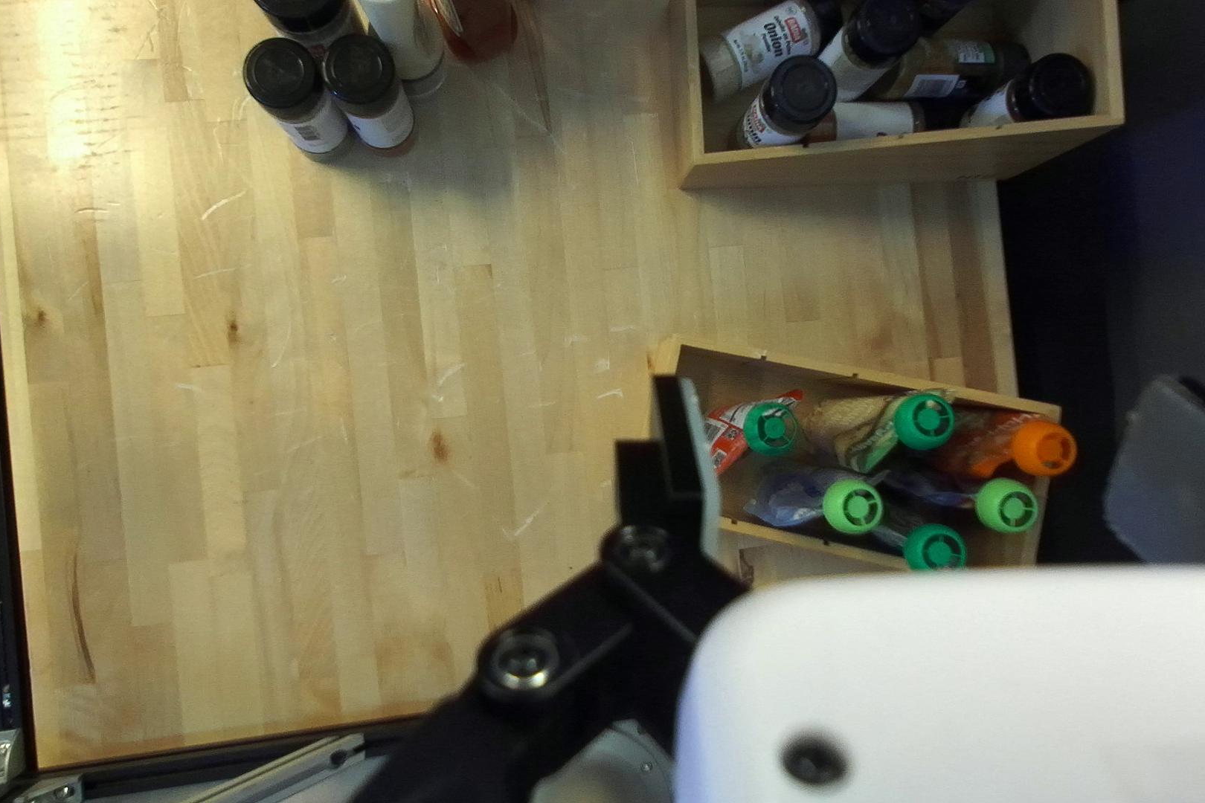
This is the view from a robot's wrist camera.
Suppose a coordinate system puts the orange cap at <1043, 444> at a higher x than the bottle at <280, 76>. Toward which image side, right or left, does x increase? Right.
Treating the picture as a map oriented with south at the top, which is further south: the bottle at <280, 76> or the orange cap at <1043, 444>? The bottle.
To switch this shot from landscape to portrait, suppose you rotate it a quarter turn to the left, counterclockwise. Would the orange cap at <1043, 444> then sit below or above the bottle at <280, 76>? Above.
